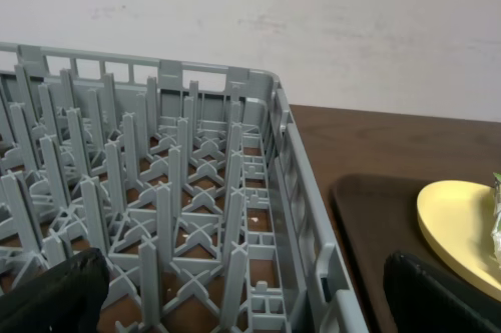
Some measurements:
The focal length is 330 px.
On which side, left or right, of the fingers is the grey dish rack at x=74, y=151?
left
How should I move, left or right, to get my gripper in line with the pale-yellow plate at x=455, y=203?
right
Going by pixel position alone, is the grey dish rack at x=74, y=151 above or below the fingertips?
above
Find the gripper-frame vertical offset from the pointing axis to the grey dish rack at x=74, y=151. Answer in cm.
7.7 down
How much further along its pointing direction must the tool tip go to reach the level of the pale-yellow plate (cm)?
26.0
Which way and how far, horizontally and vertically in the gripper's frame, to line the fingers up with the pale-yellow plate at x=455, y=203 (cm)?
26.1 right, then 15.8 down
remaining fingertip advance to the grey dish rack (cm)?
23.8
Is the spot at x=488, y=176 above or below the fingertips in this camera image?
above
